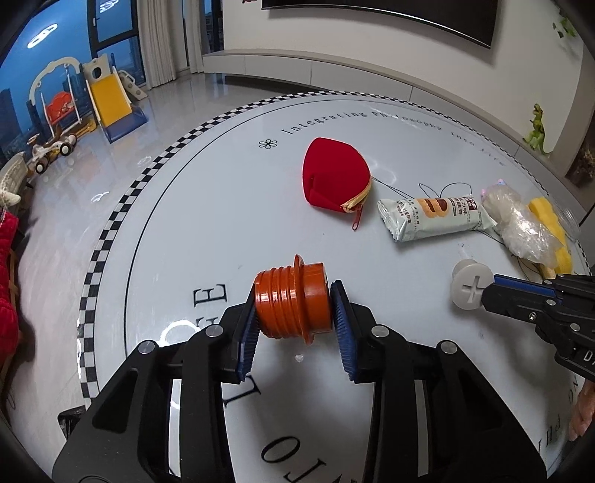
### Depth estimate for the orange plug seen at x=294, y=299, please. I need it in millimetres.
90 mm

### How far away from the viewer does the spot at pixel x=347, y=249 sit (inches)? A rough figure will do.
7 in

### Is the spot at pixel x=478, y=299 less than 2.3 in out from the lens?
no

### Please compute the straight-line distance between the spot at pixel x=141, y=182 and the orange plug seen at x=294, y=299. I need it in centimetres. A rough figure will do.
24 cm

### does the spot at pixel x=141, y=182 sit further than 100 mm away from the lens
yes

